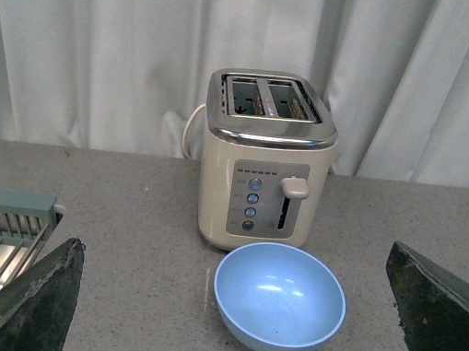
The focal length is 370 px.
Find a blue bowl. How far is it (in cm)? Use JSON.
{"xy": [278, 298], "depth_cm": 43.8}
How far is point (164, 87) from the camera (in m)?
0.63
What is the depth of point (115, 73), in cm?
62.3
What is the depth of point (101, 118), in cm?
66.7
